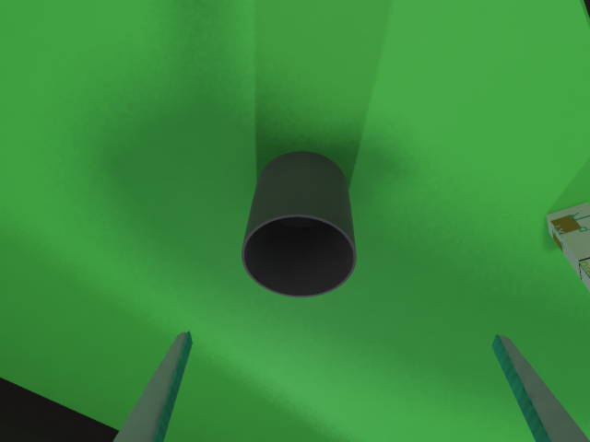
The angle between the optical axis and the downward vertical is 39 degrees.
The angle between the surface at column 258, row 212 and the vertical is 1 degree.
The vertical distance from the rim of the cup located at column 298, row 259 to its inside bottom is 2.4 inches.
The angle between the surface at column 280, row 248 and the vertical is 1 degree.
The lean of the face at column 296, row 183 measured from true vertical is 0 degrees.
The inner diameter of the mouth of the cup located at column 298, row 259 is 2.3 inches.
